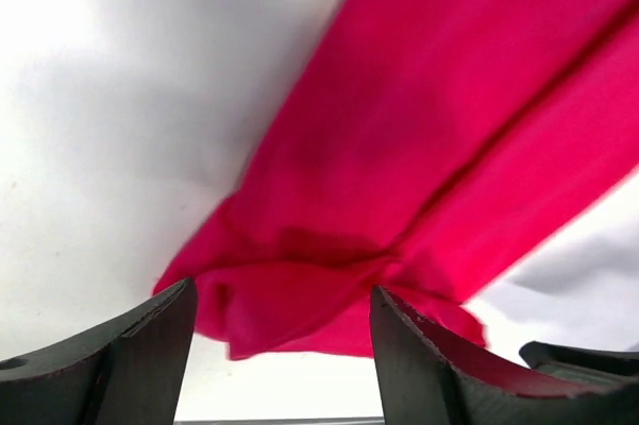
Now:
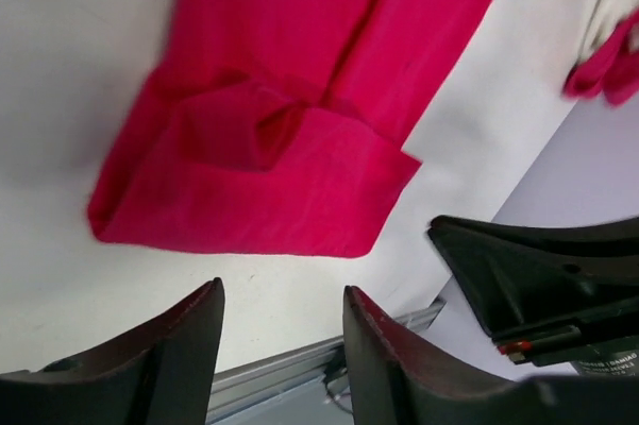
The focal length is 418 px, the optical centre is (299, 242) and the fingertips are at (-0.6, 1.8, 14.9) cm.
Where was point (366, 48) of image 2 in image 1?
[458, 199]
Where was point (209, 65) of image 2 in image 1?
[270, 225]
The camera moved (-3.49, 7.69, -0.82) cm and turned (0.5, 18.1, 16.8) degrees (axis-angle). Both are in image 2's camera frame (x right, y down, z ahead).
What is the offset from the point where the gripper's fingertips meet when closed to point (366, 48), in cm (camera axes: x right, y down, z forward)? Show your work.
Match in image 1: (458, 199)
Lens distortion: small
Corrected for the turn = (458, 199) rotated by (-0.5, -18.1, -16.8) degrees = (303, 182)
Shift in y = 182 - 48 = 134 px
Pixels from centre = 182 - 242 = -60 px
Depth = (focal length * move down - pixels from centre * move ahead) / shift = (418 * 7.69 - (-60) * (-0.82)) / 134 = (3214.42 - 49.2) / 134 = 3165.22 / 134 = 23.6 cm
Right of the camera = (x - centre x) * depth / focal length = (366 - 299) * 23.6 / 418 = 3.8 cm
Down from the camera = (y - centre y) * depth / focal length = (48 - 242) * 23.6 / 418 = -11.0 cm
From the fingertips = (right, down, depth) - fingertips = (3.8, -11.0, 23.6) - (-0.6, 1.8, 14.9) = (4.4, -12.8, 8.7) cm
Is that point where the fingertips would close? no
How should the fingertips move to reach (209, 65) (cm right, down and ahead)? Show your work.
Match in image 1: (270, 225)
Lens distortion: small
Corrected for the turn = (270, 225) rotated by (-0.5, -18.1, -16.8) degrees = (128, 258)
Shift in y = 258 - 65 = 193 px
Pixels from centre = 258 - 242 = 16 px
Depth = (focal length * move down - pixels from centre * move ahead) / shift = (418 * 7.69 - 16 * (-0.82)) / 193 = (3214.42 - (-13.12)) / 193 = 3227.54 / 193 = 16.7 cm
Right of the camera = (x - centre x) * depth / focal length = (209 - 299) * 16.7 / 418 = -3.6 cm
Down from the camera = (y - centre y) * depth / focal length = (65 - 242) * 16.7 / 418 = -7.1 cm
From the fingertips = (right, down, depth) - fingertips = (-3.6, -7.1, 16.7) - (-0.6, 1.8, 14.9) = (-3.0, -8.9, 1.8) cm
Is that point where the fingertips would close? no
